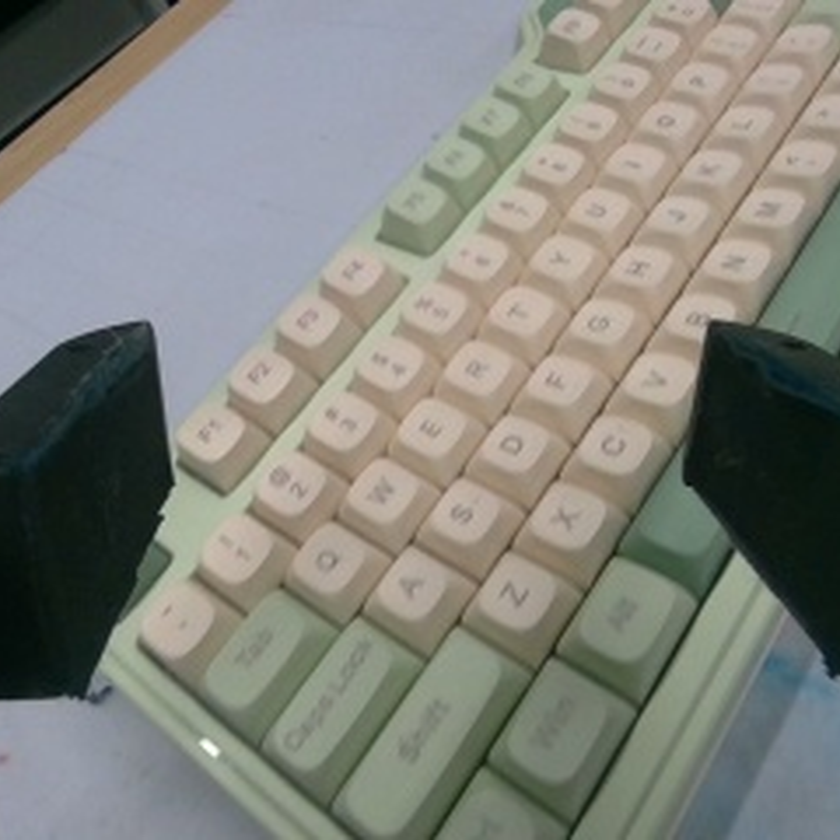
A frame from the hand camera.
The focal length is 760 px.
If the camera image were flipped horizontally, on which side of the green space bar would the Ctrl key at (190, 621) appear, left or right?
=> Right.
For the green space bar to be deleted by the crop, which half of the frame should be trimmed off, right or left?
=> Right.
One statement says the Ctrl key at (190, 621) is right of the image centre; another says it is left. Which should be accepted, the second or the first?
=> The second.
